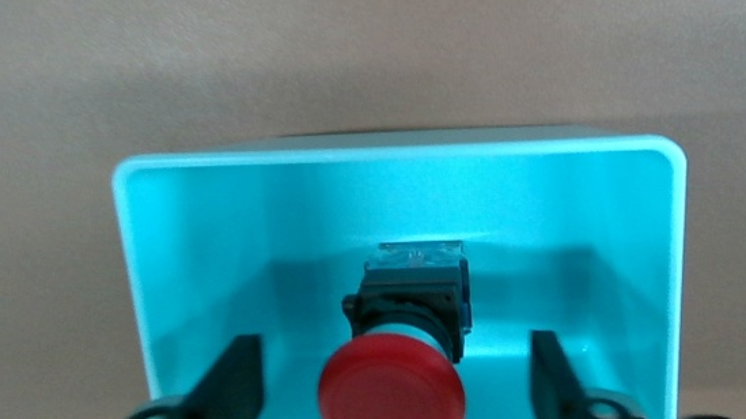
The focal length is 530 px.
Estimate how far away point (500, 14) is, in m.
0.190
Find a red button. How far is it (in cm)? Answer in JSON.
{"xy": [392, 400], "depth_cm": 13.1}
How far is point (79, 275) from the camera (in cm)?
22.7
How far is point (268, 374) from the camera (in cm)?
20.7
